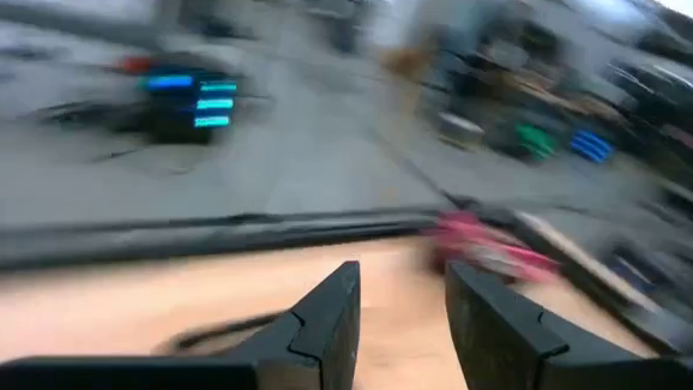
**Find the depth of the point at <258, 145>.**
about 277.9 centimetres

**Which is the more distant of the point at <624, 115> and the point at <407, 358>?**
the point at <624, 115>

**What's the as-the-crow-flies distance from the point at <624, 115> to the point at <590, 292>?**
about 482.3 centimetres

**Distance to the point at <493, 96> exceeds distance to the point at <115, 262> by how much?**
about 430.6 centimetres

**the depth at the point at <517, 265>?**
about 52.4 centimetres

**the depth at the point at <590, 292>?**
about 66.2 centimetres

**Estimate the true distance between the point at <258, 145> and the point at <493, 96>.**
about 318.8 centimetres

